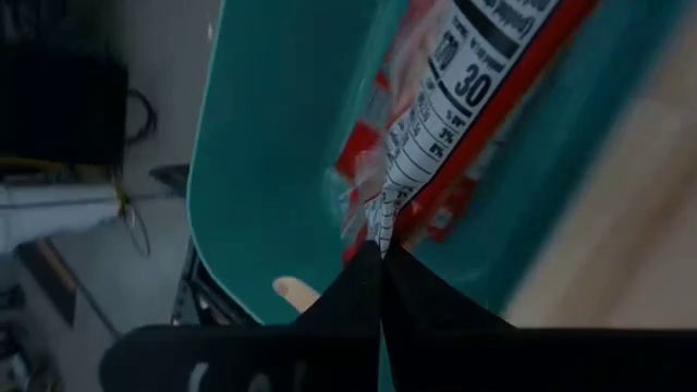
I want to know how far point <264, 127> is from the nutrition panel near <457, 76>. ~171 millimetres
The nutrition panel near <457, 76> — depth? ~87 millimetres
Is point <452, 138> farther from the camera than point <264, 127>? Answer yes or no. no
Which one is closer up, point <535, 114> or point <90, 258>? point <535, 114>
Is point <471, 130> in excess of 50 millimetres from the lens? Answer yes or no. yes
